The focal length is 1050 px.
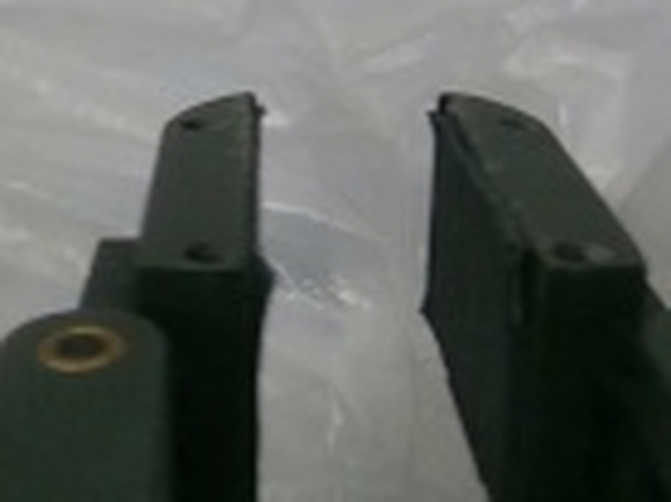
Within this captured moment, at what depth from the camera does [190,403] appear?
0.082 m

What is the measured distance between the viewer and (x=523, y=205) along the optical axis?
87 mm

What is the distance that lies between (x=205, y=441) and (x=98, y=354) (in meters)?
0.014

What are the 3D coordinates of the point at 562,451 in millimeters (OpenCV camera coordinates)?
(18, 15, 84)

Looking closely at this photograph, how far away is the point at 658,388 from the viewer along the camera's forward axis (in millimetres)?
73

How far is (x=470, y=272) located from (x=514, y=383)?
0.048ft

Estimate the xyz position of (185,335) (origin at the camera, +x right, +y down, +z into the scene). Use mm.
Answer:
(-11, 6, 80)

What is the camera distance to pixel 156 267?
0.078 meters

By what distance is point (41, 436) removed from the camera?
0.211 ft

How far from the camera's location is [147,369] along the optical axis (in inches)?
2.79

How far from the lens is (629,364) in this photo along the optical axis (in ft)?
0.260

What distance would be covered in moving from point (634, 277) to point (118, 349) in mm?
38

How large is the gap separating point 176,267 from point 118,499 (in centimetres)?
2.3

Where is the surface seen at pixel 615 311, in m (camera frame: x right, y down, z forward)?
(0.021, 0.004, 0.080)

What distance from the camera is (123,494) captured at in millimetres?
60

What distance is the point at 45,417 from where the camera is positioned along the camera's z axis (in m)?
0.066
